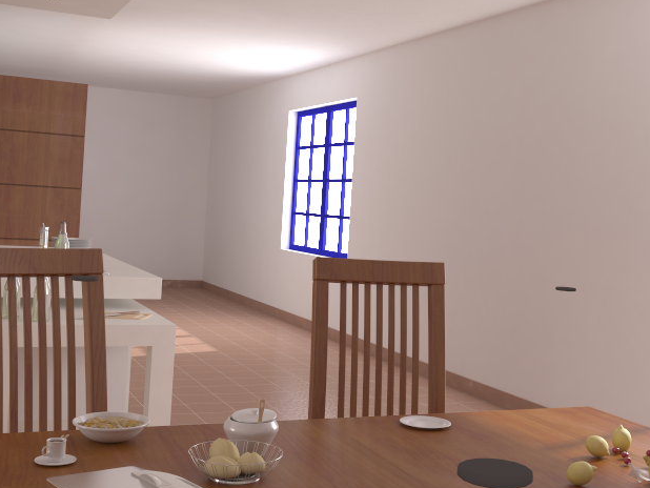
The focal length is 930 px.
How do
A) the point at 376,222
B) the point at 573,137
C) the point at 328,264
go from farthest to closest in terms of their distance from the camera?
the point at 376,222 > the point at 573,137 > the point at 328,264

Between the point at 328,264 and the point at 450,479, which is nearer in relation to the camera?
the point at 450,479

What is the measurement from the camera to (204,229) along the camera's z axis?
40.9 ft

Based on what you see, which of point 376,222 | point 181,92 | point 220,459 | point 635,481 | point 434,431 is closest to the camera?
point 220,459

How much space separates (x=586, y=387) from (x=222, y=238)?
7.22 m

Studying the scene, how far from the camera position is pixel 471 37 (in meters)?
6.30

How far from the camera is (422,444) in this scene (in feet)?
5.90

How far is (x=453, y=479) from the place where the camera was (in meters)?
1.58

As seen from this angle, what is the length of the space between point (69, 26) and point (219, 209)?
14.9 feet

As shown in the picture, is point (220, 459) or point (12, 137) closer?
point (220, 459)

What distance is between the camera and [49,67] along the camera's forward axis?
10273 millimetres

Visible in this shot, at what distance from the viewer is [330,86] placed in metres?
8.62

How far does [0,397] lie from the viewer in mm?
1924

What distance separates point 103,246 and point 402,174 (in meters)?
5.89

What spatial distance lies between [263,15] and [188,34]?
119cm

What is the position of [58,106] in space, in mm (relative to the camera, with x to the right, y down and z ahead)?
(-2003, -1036, 7129)

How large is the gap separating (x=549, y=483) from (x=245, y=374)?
196 inches

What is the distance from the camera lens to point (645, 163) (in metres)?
4.67

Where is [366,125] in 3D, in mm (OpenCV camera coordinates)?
(352, -1000, 7847)

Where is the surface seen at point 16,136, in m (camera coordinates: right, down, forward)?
(-2.28, -0.80, 7.03)

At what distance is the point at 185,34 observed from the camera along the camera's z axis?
24.8 ft

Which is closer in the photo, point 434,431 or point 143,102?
point 434,431

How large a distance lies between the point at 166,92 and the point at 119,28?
436 cm
